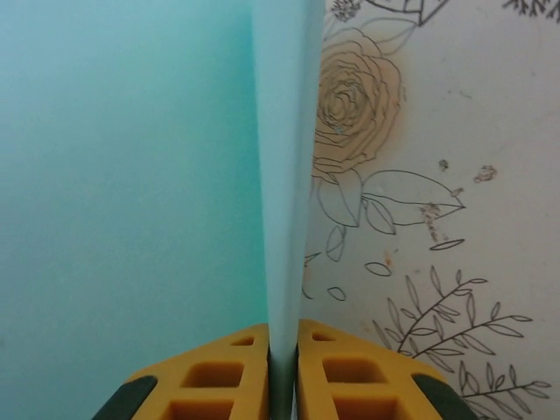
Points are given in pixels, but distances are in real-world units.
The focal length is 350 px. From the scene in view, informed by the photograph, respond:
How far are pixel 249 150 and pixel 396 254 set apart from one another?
0.049 m

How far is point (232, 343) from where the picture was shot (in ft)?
0.257

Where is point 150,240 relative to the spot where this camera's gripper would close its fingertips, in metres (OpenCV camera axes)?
(-0.042, -0.025, 0.015)

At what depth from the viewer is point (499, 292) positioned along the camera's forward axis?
0.240 feet

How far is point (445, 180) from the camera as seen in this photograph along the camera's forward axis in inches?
3.16

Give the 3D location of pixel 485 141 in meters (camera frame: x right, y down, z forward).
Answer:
(0.046, -0.015, 0.075)

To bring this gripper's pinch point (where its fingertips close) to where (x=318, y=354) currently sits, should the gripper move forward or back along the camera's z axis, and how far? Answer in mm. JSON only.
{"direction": "back", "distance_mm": 22}

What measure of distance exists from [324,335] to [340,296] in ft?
0.068

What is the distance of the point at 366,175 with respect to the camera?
0.310ft

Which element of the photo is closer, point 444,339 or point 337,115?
point 444,339

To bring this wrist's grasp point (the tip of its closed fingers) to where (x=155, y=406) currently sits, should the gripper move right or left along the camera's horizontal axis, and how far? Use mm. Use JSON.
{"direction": "left", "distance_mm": 22}

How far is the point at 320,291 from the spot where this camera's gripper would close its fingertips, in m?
0.019

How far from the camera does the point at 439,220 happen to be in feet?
0.267

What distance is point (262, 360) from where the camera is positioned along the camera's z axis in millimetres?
71

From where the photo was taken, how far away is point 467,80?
77 millimetres

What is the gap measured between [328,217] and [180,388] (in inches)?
2.41

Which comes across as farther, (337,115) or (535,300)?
(337,115)

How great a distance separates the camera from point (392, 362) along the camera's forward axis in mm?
68

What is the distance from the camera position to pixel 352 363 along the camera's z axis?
0.233 ft

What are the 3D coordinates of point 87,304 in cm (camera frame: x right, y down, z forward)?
(-6.3, 3.2, 11.5)

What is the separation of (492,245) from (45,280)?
0.135 meters

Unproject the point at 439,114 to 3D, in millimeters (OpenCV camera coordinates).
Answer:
(39, -23, 81)

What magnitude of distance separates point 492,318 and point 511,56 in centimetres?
5.6

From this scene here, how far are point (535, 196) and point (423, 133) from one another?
27 mm

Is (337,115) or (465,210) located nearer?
(465,210)
